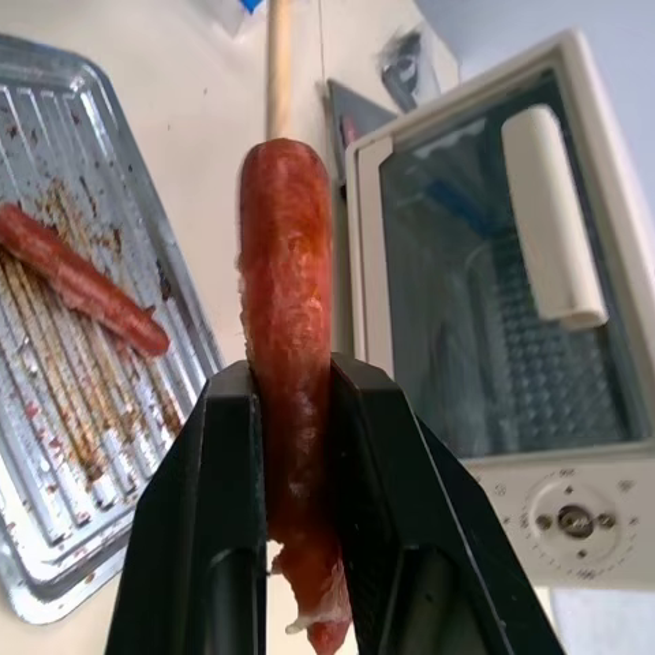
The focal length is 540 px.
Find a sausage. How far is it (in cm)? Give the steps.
Location: (287, 273)
Endpoints: (279, 139), (304, 628)
Span in pixels = sqrt((304 - 279)^2 + (628 - 139)^2) = 490 px
True span ≈ 8.2 cm
Distance from the camera = focal length * true span / span in pixels = 540 * 8.2 / 490 = 9.0 cm
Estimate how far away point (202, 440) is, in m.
0.069
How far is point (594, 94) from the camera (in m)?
0.307
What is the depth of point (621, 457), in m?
0.249
